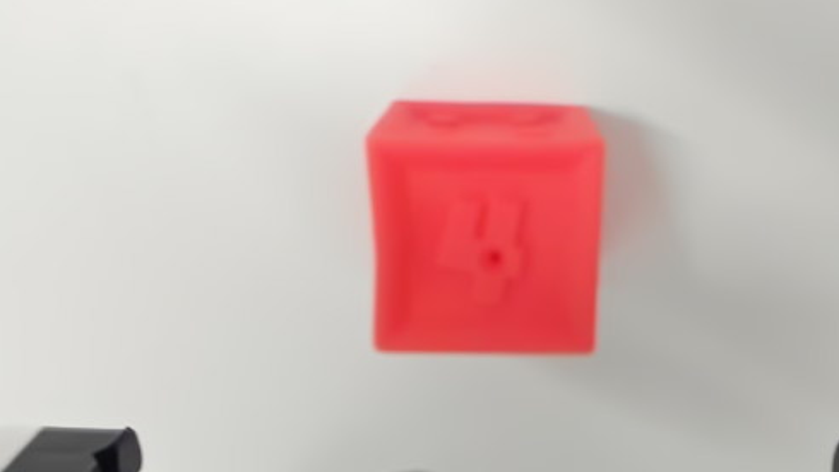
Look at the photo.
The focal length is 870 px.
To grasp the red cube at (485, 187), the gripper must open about 0.052 m.
